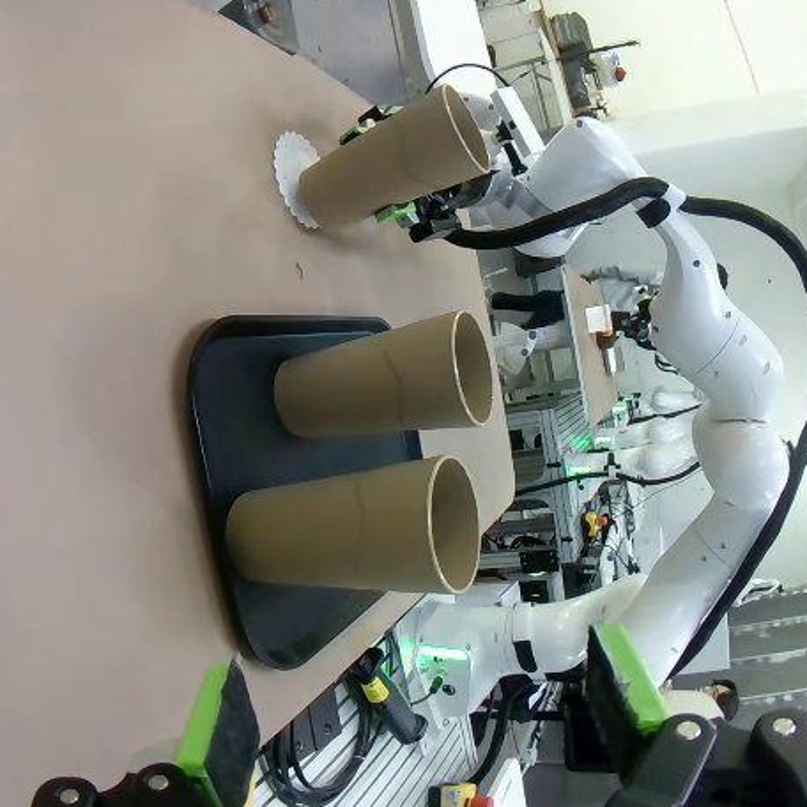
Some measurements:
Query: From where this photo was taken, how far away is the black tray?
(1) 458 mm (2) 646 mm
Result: 1
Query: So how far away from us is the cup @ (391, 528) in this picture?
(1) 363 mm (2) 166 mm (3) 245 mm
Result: 1
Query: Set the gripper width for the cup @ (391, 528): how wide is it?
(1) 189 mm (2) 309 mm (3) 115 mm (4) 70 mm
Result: 4
